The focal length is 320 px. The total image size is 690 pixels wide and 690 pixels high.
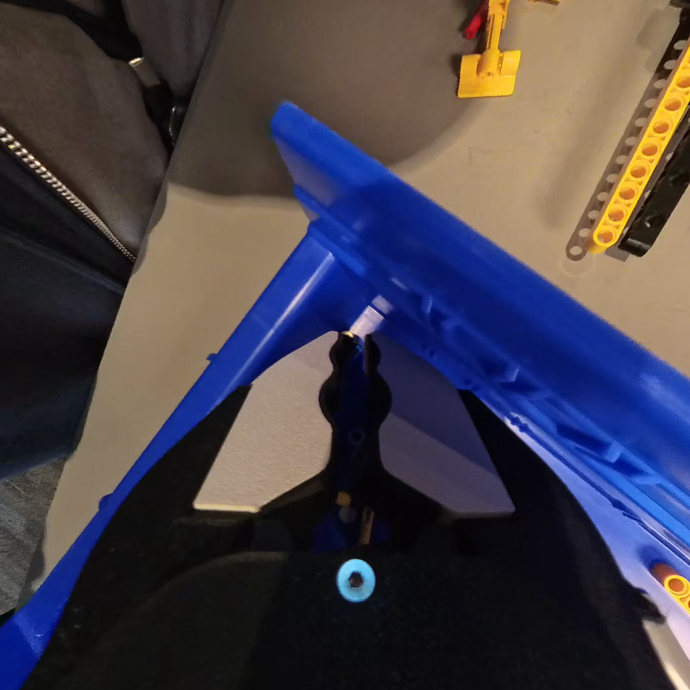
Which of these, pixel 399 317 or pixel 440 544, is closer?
pixel 440 544

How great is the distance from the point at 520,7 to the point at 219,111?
0.157 meters

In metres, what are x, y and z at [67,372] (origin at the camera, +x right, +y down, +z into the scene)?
(-0.154, 0.016, 0.186)

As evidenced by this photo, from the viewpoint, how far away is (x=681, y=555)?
10.9cm

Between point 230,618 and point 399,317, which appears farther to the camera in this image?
point 399,317

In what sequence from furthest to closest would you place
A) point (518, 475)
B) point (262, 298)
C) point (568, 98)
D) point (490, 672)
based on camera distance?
point (568, 98) > point (262, 298) > point (518, 475) > point (490, 672)

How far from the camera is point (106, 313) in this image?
0.199 meters

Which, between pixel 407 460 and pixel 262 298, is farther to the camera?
pixel 262 298

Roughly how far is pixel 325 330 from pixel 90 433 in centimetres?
16.8

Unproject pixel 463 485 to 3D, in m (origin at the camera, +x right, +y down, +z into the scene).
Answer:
(0.026, 0.030, 0.067)

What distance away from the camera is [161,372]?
18.8 cm

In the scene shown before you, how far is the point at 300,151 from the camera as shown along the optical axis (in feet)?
0.206

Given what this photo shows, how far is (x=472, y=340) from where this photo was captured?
77 mm

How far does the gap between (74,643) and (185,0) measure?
26.9cm

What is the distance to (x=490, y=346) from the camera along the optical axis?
0.232 ft

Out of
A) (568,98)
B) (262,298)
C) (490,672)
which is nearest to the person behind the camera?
(490,672)

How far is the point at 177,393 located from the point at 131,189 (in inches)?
4.72

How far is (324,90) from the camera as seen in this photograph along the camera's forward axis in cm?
17.3

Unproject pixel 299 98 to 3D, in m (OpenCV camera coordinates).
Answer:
(-0.023, -0.130, 0.177)

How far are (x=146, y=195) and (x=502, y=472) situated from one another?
0.235m

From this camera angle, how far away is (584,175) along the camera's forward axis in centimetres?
13.4

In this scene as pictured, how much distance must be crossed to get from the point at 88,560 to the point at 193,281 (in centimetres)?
15.6

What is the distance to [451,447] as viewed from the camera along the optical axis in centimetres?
7.6
